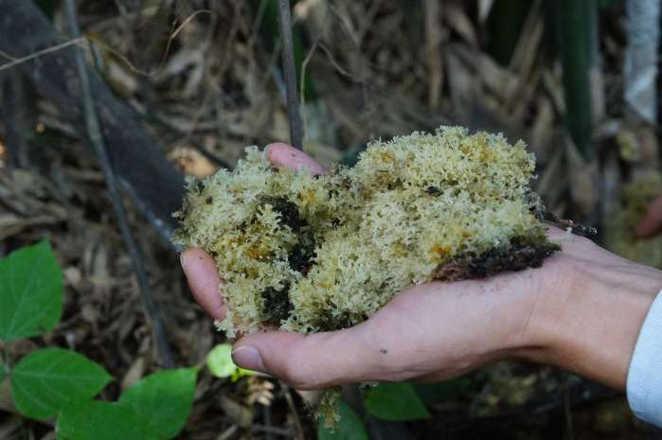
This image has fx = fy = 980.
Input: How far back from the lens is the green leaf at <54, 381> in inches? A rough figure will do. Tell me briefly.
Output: Estimated at 19 in.
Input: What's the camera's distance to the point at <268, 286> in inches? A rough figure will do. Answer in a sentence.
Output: It's 19 in away.
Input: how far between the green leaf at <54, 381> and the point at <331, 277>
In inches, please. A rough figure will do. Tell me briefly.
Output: Close to 6 in.
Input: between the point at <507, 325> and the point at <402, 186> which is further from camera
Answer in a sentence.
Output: It's the point at <402, 186>.
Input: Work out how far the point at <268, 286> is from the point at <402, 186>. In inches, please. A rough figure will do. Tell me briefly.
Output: Best guess: 3 in.
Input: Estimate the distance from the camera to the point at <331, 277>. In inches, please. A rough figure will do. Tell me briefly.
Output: Approximately 19 in.
